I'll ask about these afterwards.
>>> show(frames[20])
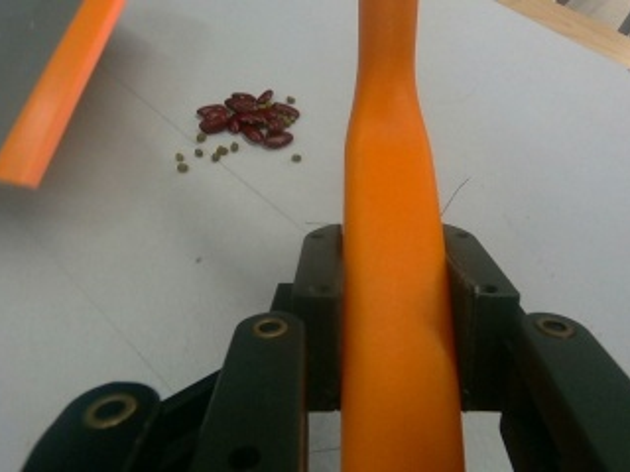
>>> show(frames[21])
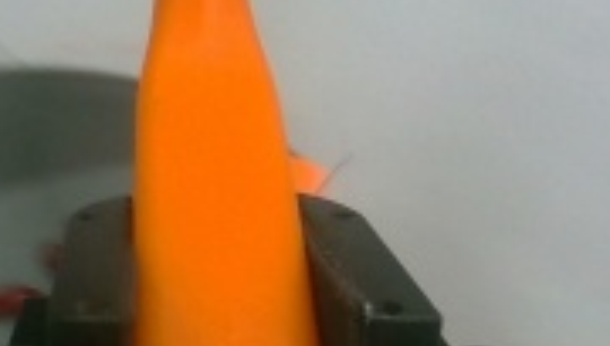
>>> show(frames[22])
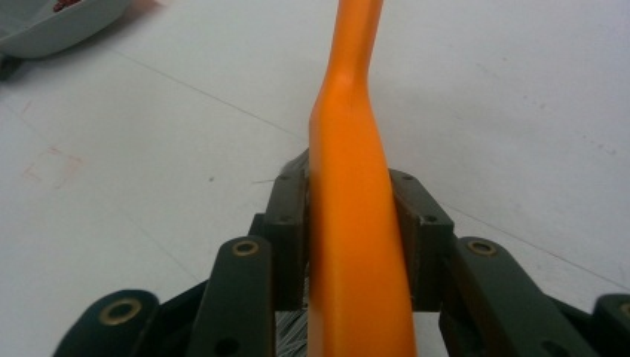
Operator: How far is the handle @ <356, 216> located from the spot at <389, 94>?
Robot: 0.120 m.
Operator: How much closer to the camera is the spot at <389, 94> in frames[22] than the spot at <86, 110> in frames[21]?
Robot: 0.032 m.
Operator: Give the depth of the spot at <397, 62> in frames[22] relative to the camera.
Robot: 0.194 m.
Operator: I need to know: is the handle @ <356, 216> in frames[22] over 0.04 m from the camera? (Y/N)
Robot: Y.
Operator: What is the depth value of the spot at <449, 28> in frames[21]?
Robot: 0.247 m.
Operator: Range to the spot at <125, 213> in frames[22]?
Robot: 0.186 m.
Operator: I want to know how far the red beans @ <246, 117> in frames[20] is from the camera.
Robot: 0.250 m.
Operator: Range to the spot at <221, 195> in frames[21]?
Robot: 0.096 m.
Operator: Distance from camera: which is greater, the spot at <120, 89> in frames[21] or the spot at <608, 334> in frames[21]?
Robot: The spot at <120, 89> in frames[21].
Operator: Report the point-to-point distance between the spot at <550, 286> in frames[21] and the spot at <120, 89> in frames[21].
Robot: 0.129 m.
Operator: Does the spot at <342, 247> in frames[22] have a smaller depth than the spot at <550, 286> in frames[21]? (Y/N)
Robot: Y.
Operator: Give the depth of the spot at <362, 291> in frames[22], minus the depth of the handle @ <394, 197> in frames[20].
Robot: -0.026 m.
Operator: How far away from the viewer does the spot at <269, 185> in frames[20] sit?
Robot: 0.231 m.
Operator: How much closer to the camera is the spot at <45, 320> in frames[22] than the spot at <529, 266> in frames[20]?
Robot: 0.049 m.
